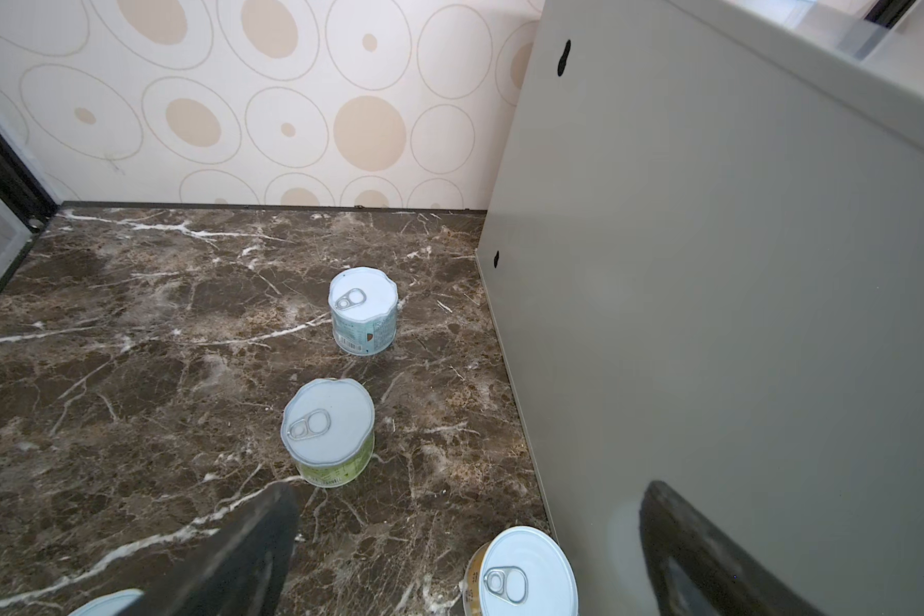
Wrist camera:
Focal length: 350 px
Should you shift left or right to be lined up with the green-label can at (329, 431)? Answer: left
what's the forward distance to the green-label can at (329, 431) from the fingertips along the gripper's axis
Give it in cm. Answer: 15.8
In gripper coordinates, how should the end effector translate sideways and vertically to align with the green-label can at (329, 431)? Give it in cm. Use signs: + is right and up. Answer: -11.2, -13.1
